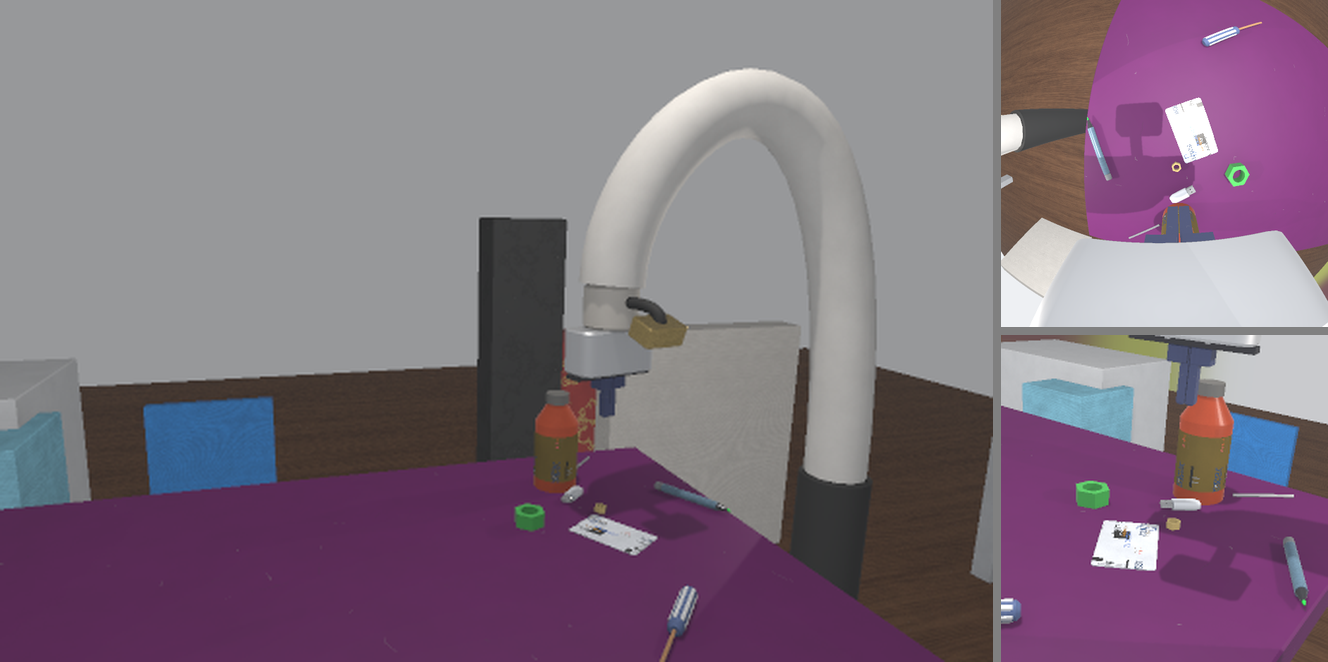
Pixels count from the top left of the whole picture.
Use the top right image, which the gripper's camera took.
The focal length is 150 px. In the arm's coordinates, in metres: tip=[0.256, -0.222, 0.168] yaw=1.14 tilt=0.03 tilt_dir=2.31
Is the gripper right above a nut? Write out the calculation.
Nut: pixel (1174, 169)
Going straight down, the gripper lands at: (1175, 164)
Offset right in the image ≈ -0.002 m
Offset up in the image ≈ -0.006 m
Image right, in the arm's axes = (cos(yaw), sin(yaw)) = (cos(1.14), sin(1.14)) = (0.418, 0.909)
Image up, in the arm's axes = (-sin(yaw), cos(yaw)) = (-0.909, 0.418)
Move = offset right × image right + offset up × image up = -0.002 × (0.418, 0.909) + (-0.006) × (-0.909, 0.418) = (0.005, -0.004) m
Target = tip + move = (0.256, -0.222) + (0.005, -0.004) = (0.261, -0.226) m
Length of the move = √(0.005² + (-0.004)²) = 0.006 m
Lined up (within 0.02 m)? 0.006 < 0.02, so yes
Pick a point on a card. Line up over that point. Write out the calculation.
Card: pixel (1192, 129)
Going straight down, the gripper lands at: (1175, 164)
Offset right in the image ≈ 0.026 m
Offset up in the image ≈ 0.052 m
Image right, in the arm's axes = (cos(yaw), sin(yaw)) = (cos(1.14), sin(1.14)) = (0.418, 0.909)
Image up, in the arm's axes = (-sin(yaw), cos(yaw)) = (-0.909, 0.418)
Move = offset right × image right + offset up × image up = 0.026 × (0.418, 0.909) + 0.052 × (-0.909, 0.418) = (-0.036, 0.045) m
Target = tip + move = (0.256, -0.222) + (-0.036, 0.045) = (0.220, -0.177) m
Length of the move = √((-0.036)² + 0.045²) = 0.058 m
Lined up before moving (within 0.02 m)? 0.058 ≥ 0.02, so no
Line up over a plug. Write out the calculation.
Plug: pixel (1182, 194)
Going straight down, the gripper lands at: (1175, 164)
Offset right in the image ≈ 0.008 m
Offset up in the image ≈ -0.047 m
Image right, in the arm's axes = (cos(yaw), sin(yaw)) = (cos(1.14), sin(1.14)) = (0.418, 0.909)
Image up, in the arm's axes = (-sin(yaw), cos(yaw)) = (-0.909, 0.418)
Move = offset right × image right + offset up × image up = 0.008 × (0.418, 0.909) + (-0.047) × (-0.909, 0.418) = (0.046, -0.012) m
Target = tip + move = (0.256, -0.222) + (0.046, -0.012) = (0.302, -0.234) m
Length of the move = √(0.046² + (-0.012)²) = 0.048 m
Lined up before moving (within 0.02 m)? 0.048 ≥ 0.02, so no
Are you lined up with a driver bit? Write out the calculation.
Driver bit: pixel (1144, 231)
Going straight down, the gripper lands at: (1175, 164)
Offset right in the image ≈ -0.064 m
Offset up in the image ≈ -0.129 m
Image right, in the arm's axes = (cos(yaw), sin(yaw)) = (cos(1.14), sin(1.14)) = (0.418, 0.909)
Image up, in the arm's axes = (-sin(yaw), cos(yaw)) = (-0.909, 0.418)
Move = offset right × image right + offset up × image up = -0.064 × (0.418, 0.909) + (-0.129) × (-0.909, 0.418) = (0.091, -0.112) m
Target = tip + move = (0.256, -0.222) + (0.091, -0.112) = (0.347, -0.334) m
Length of the move = √(0.091² + (-0.112)²) = 0.144 m
Lined up (within 0.02 m)? 0.144 ≥ 0.02, so no
